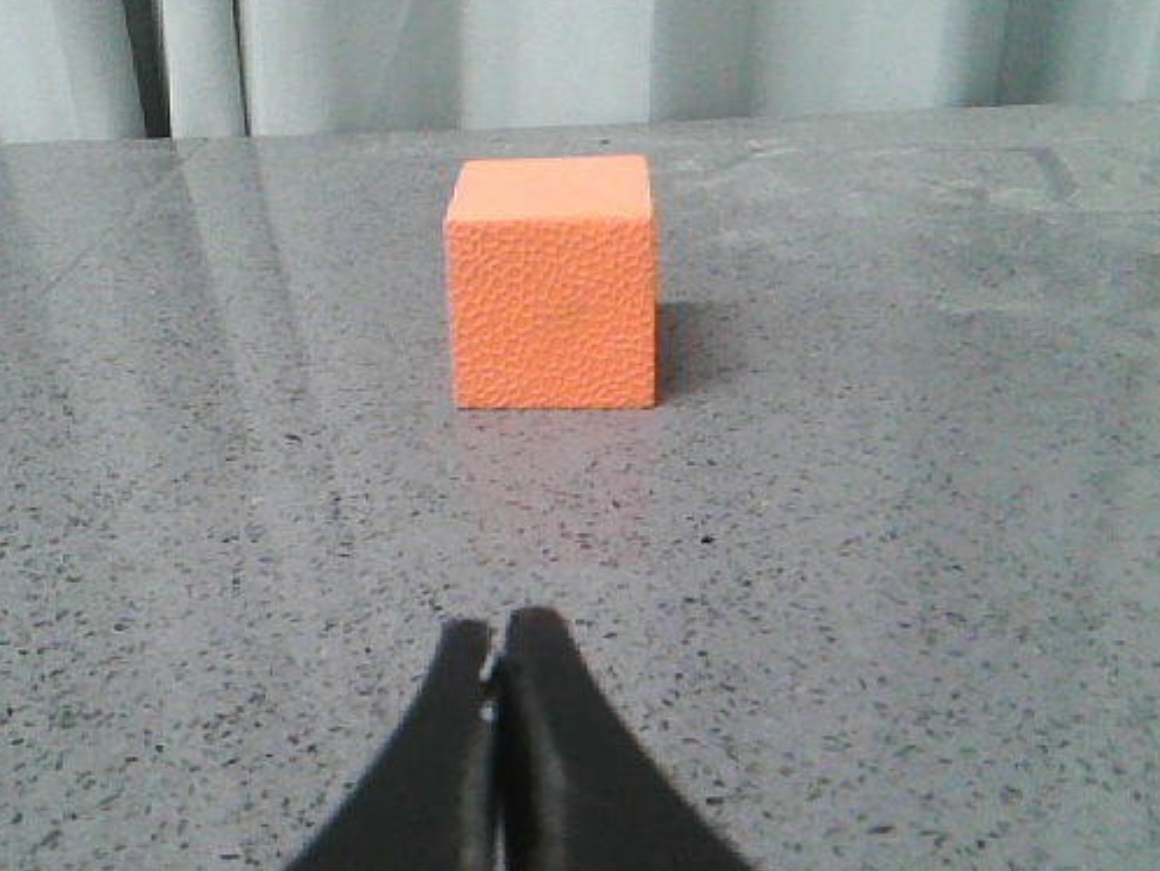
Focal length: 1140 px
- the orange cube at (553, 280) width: 6 centimeters.
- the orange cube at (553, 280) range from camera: 32 centimeters.
